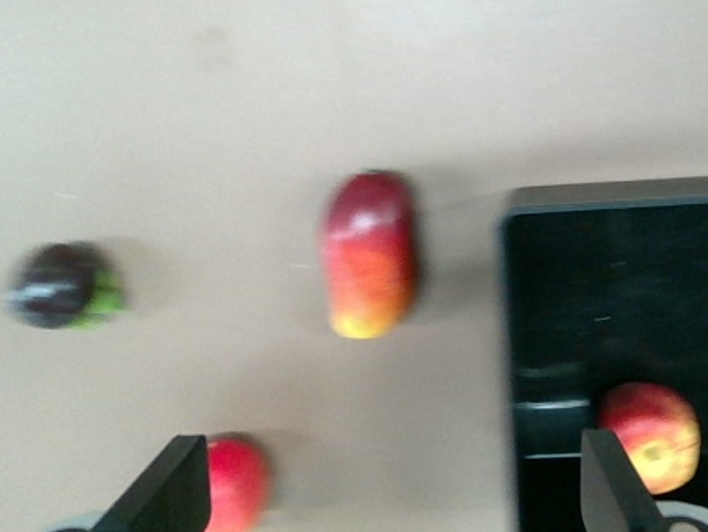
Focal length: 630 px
Please report the distance between the fingertips and the box at pixel x=679, y=199. No need to be exact. Don't use digits. Answer: Two hundred seventy-nine millimetres
Does the end effector need a leftward or rightward shift to align with the dark plum at pixel x=64, y=286? Answer: Left
So is the evenly red round fruit at pixel x=235, y=485 left of the fingers, or right of them? Answer: Left
Along the direction of approach, how far does the dark plum at pixel x=64, y=286 lie ahead of the tips? No need to be exact. Don't use digits. Answer: Two hundred eighty-two millimetres
What advance is still needed to bring the fingertips level with the evenly red round fruit at pixel x=235, y=485? No need to be exact. Don't use digits. Answer: Two hundred ninety-two millimetres
